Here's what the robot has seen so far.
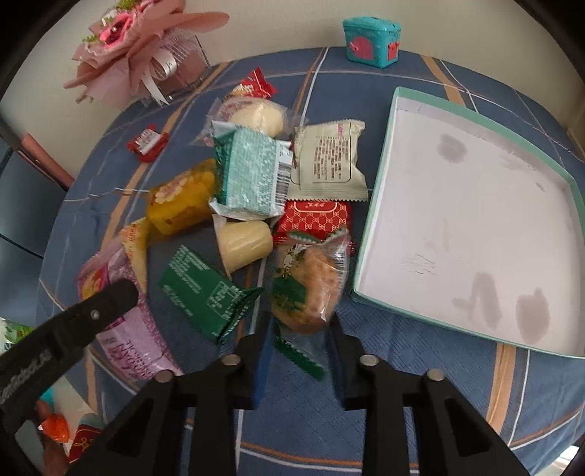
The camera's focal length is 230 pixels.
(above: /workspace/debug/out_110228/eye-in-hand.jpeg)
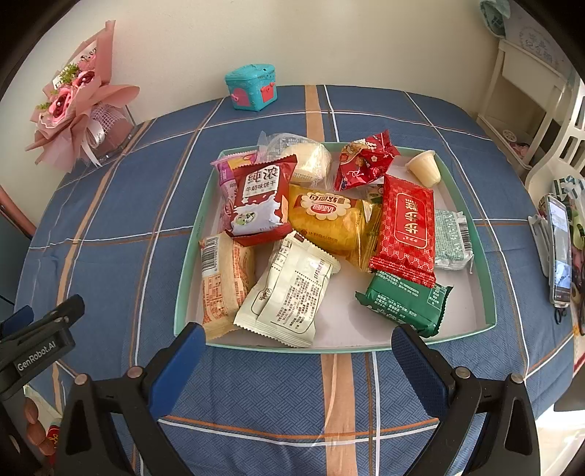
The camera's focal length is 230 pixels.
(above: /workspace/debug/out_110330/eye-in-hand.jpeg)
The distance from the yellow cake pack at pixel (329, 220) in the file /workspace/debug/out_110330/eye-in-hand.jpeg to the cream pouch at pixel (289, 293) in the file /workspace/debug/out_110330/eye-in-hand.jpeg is 2.6 in.
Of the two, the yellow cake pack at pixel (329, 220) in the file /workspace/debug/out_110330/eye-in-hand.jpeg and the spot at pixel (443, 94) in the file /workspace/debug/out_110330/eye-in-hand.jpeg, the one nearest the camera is the yellow cake pack at pixel (329, 220) in the file /workspace/debug/out_110330/eye-in-hand.jpeg.
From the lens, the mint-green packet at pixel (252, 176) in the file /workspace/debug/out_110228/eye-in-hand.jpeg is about 5.5 in away.
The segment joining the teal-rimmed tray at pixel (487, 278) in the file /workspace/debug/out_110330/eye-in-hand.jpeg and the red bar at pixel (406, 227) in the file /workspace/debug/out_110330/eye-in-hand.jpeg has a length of 4.1 in.
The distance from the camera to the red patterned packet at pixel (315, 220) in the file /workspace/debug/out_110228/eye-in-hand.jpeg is 6.3 in.
